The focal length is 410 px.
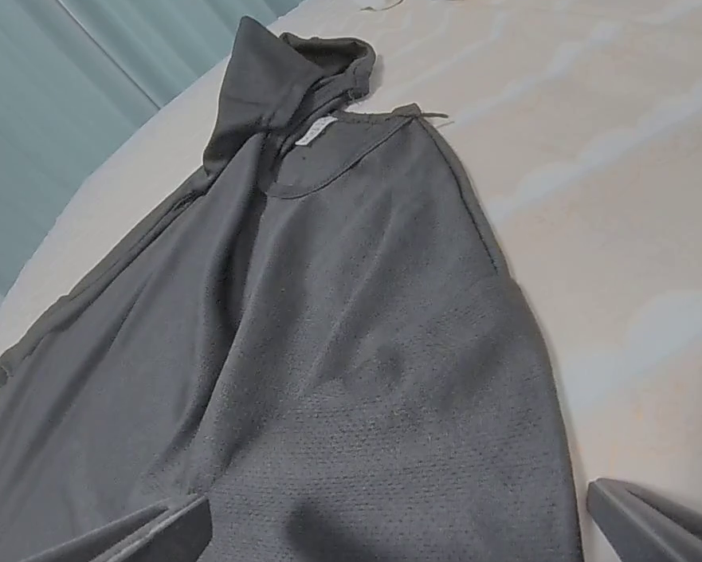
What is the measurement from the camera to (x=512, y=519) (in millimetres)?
78

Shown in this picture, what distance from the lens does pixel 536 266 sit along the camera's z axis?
0.120m

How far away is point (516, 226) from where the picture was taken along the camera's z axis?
13.4 cm

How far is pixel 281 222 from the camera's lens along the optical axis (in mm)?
228

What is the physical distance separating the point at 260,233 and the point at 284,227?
2.0 centimetres

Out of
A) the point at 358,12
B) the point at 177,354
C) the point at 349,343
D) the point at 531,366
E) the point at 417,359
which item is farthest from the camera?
the point at 358,12

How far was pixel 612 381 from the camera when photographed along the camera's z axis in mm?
87

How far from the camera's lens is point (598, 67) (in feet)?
0.529

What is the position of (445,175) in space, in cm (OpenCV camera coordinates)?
(4.0, -4.5, 17.1)

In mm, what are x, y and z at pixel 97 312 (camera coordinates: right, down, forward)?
(-225, 26, 336)

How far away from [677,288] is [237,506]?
14.7 centimetres

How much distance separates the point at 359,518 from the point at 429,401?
0.121ft

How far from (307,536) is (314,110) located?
0.882 ft

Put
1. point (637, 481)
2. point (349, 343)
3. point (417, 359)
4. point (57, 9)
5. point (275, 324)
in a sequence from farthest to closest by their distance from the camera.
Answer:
point (57, 9), point (275, 324), point (349, 343), point (417, 359), point (637, 481)

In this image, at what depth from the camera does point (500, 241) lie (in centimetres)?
13.4

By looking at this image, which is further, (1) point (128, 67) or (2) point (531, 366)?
(1) point (128, 67)

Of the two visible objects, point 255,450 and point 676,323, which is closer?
point 676,323

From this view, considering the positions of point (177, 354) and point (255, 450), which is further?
point (177, 354)

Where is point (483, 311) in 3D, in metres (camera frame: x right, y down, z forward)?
(0.040, 0.009, 0.119)

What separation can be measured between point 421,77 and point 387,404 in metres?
0.219

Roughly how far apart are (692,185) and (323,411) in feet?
0.458

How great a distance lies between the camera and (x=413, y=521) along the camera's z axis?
89mm

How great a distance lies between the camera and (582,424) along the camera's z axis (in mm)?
86
